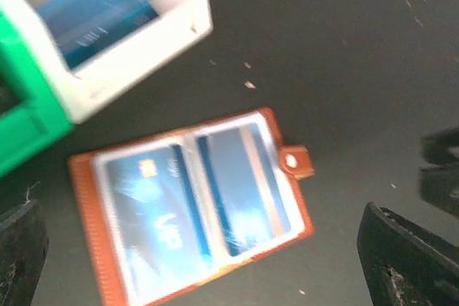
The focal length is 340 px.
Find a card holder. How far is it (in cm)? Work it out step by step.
Position in the image: (181, 206)
Endpoints: (87, 238), (297, 185)
Size in pixels = √((297 - 87)² + (238 - 185)²) = 217 px
Physical size ≈ 15.5 cm
Depth = focal length × physical size / size in pixels = 340 × 15.5 / 217 = 24.3 cm
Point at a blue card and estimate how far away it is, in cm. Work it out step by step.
Position in the image: (236, 159)
Endpoints: (227, 130), (261, 243)
Size in pixels = √((261 - 227)² + (243 - 130)²) = 118 px
Physical size ≈ 8.3 cm
Depth = focal length × physical size / size in pixels = 340 × 8.3 / 118 = 23.9 cm
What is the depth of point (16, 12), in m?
0.16
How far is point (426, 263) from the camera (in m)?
0.07
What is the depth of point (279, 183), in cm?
25.6
